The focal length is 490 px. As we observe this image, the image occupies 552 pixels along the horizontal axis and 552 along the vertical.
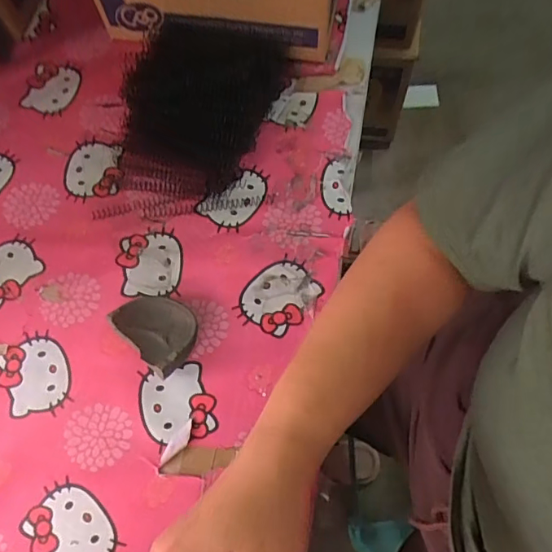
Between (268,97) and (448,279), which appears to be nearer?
(448,279)

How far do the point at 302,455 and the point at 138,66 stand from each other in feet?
1.615

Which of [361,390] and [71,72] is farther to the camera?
[71,72]

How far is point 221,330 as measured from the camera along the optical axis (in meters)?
0.526

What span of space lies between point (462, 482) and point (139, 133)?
0.501 metres

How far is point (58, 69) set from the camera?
2.173ft

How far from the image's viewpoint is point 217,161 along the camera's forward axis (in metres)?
0.583

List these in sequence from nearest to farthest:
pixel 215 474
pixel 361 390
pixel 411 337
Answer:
pixel 361 390 → pixel 411 337 → pixel 215 474

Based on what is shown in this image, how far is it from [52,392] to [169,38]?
43.0 centimetres

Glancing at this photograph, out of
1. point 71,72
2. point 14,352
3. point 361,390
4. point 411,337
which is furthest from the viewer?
point 71,72

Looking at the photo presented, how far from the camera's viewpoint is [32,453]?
487 mm

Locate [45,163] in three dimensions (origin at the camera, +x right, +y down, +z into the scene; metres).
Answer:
(-0.287, -0.140, 0.611)

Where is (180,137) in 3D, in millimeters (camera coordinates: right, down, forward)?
(-114, -165, 583)

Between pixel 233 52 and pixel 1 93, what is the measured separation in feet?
1.060

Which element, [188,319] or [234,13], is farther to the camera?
[234,13]

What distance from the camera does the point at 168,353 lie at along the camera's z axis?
1.642 feet

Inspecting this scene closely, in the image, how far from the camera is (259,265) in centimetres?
54.3

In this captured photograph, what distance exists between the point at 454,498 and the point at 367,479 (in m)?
0.796

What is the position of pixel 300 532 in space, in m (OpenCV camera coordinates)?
(0.013, 0.129, 0.248)

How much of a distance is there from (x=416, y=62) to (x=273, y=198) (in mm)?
791

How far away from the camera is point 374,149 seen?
1.381m

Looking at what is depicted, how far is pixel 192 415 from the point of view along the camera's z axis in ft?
1.622

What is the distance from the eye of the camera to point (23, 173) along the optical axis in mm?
607
